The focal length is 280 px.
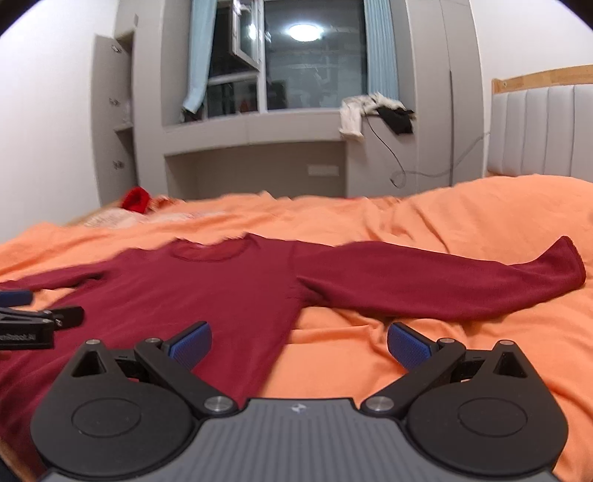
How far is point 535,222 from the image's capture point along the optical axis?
0.338 meters

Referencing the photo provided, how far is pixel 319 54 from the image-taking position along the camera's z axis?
2167mm

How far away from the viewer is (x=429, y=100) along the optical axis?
1.523 metres

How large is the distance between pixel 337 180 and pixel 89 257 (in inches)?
82.79

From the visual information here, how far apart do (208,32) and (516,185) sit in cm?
263.0

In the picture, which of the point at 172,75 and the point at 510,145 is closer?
the point at 510,145

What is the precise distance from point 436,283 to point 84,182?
7.670 ft

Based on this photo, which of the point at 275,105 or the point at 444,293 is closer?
the point at 444,293

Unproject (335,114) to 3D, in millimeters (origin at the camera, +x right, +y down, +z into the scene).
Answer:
(222, -951, 1647)

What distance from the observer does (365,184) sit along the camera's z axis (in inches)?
71.27

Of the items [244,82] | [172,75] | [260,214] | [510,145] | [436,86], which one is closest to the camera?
[260,214]

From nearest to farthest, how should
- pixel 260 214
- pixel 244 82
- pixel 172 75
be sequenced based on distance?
1. pixel 260 214
2. pixel 172 75
3. pixel 244 82

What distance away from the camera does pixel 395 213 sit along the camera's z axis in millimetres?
622

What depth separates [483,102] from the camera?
1447 mm

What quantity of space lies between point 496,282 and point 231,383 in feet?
1.158

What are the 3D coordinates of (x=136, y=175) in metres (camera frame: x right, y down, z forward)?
(-1.574, -0.770, 2.182)

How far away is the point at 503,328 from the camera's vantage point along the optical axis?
265mm

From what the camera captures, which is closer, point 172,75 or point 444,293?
point 444,293

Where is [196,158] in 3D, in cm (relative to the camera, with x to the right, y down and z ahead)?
(-99.2, -92.4, 232.5)

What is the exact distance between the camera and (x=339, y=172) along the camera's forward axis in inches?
91.09

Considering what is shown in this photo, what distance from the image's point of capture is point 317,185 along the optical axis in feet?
7.795

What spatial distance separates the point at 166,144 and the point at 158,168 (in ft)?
0.656

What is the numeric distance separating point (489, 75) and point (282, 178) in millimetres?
1952
